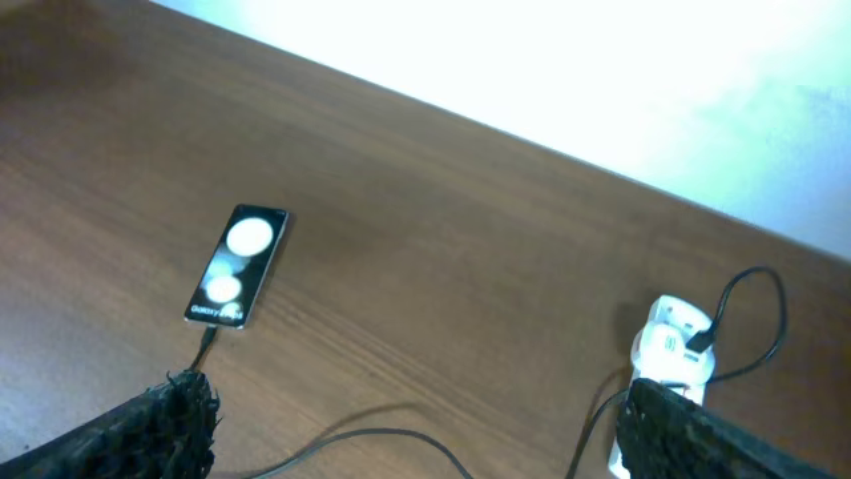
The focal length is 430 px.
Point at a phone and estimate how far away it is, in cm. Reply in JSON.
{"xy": [220, 306], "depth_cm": 48.6}
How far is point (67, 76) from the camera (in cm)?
71.7
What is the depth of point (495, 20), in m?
0.556
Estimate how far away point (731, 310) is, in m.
0.515
